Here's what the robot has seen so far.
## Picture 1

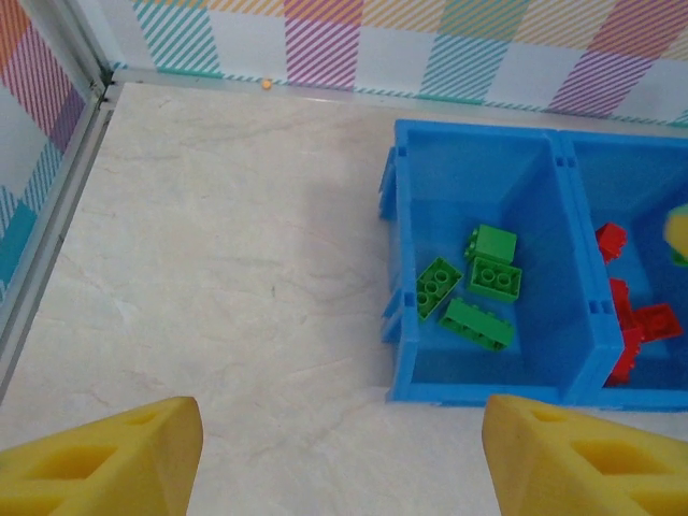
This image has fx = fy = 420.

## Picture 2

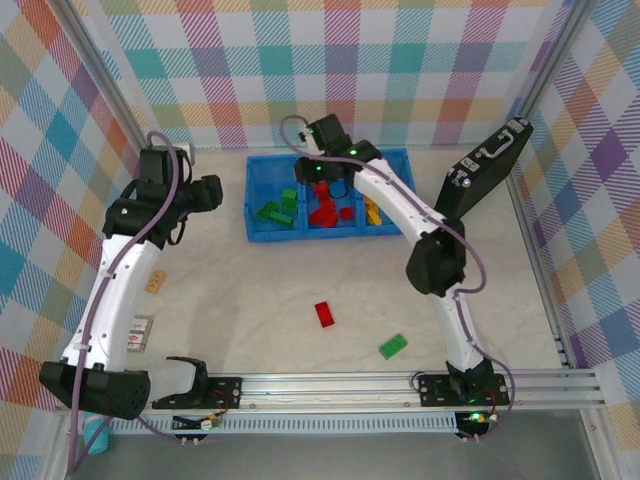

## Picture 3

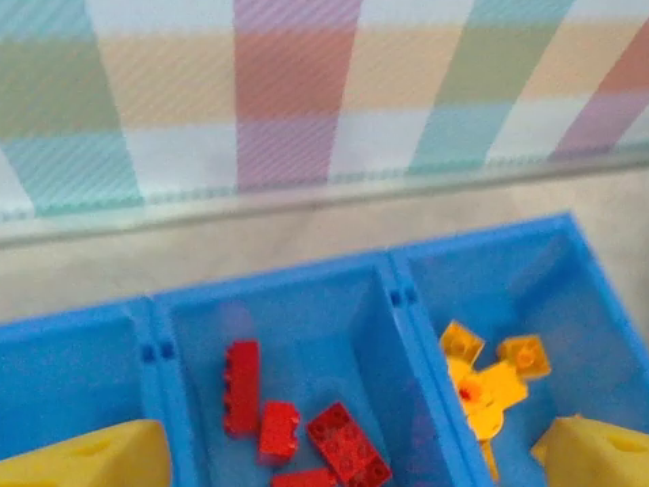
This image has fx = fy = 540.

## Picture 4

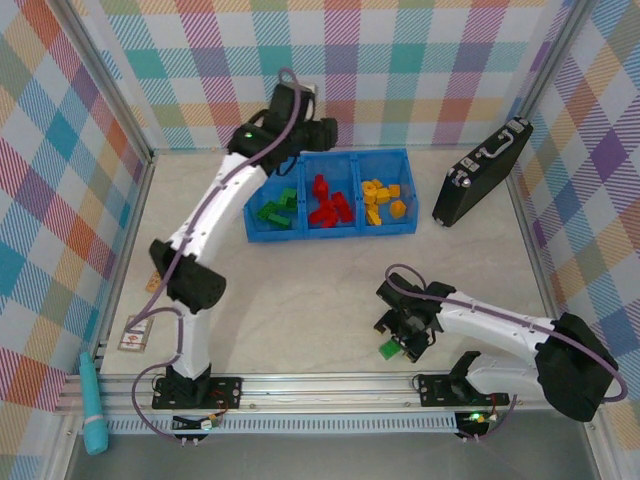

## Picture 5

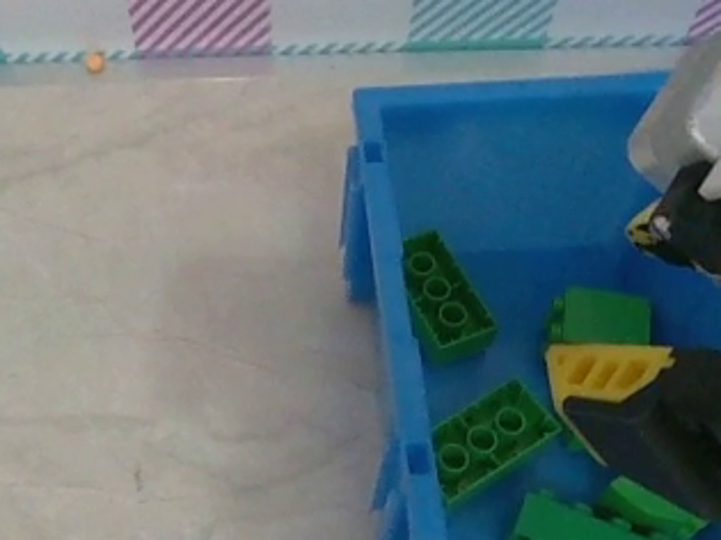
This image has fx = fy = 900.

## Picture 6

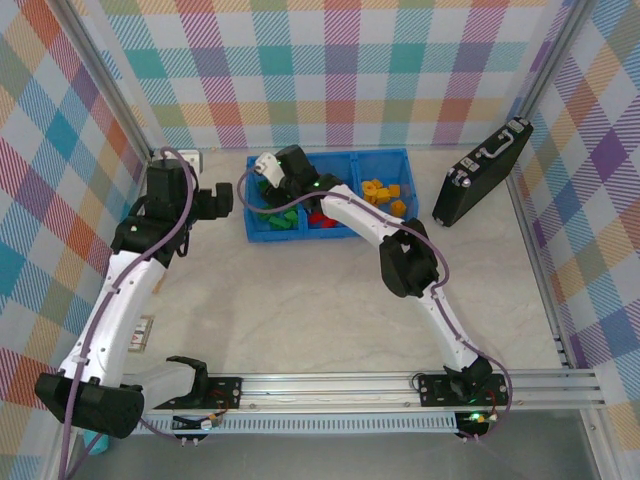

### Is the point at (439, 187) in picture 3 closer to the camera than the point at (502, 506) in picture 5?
no

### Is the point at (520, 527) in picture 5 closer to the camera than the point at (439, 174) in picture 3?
yes

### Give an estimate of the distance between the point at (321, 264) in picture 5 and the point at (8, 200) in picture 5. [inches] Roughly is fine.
7

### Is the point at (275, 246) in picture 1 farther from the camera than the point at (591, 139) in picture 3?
no

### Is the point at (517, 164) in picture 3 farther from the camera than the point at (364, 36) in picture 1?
yes

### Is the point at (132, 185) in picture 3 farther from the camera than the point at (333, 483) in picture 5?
yes

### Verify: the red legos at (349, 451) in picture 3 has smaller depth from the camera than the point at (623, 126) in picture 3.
yes

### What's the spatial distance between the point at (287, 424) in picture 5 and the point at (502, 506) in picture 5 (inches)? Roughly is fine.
4

